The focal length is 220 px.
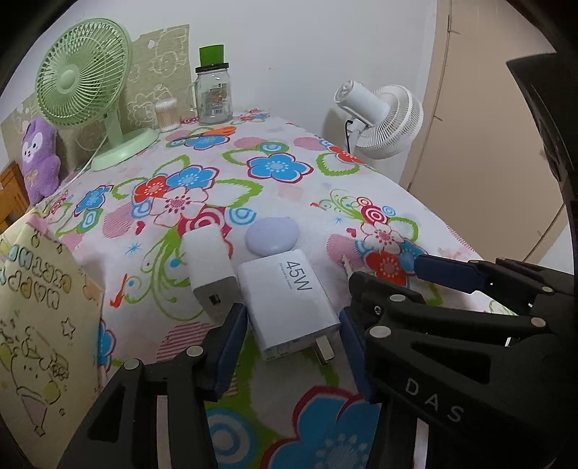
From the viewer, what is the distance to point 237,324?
91mm

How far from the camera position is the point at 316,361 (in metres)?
0.120

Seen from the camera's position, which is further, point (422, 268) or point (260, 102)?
point (260, 102)

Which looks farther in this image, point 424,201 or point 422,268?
point 424,201

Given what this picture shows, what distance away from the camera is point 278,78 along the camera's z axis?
50.9 centimetres

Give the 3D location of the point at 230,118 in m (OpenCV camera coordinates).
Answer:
(-0.136, -0.299, 0.417)

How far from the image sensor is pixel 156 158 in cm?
29.9

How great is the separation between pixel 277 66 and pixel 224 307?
672 millimetres

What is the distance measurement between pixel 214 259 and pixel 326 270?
8.3 cm

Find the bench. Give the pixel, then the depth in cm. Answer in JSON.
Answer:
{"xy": [289, 195], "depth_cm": 22.5}

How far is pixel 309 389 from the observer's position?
0.356 feet

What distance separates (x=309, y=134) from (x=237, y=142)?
0.428 ft

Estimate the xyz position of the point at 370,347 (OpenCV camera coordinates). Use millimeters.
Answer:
(24, 29, 61)

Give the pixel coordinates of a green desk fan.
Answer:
(85, 76)

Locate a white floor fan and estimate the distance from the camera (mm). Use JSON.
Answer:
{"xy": [383, 119], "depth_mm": 550}

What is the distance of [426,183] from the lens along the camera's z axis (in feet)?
3.297

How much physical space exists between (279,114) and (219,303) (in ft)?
2.200

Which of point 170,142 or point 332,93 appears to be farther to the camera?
point 332,93

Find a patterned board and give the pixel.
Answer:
(161, 69)

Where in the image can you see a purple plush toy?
(38,159)

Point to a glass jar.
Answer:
(214, 96)

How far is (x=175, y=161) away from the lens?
285 mm

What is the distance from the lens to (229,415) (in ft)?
0.314
